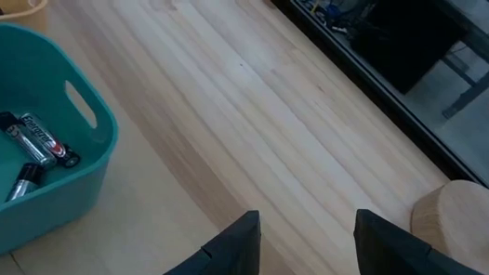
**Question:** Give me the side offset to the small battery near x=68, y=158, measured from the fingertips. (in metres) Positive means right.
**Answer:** -0.137

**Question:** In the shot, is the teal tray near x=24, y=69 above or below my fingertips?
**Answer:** above

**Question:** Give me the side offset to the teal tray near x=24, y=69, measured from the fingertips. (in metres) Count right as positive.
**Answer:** -0.154

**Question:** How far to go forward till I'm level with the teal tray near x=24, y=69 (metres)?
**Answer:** 0.087

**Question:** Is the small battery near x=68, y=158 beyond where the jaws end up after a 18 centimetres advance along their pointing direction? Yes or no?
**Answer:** no

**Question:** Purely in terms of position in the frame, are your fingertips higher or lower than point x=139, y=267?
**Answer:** higher

